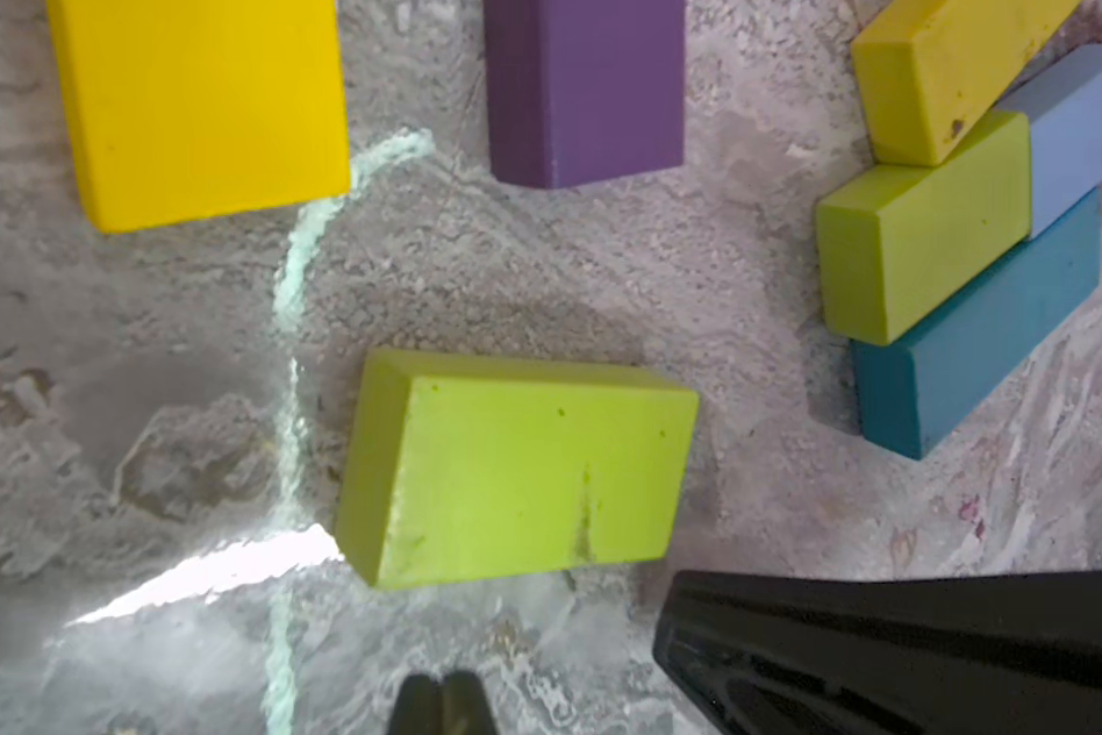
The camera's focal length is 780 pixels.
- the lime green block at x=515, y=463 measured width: 31 mm.
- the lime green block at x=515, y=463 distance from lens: 118 mm.
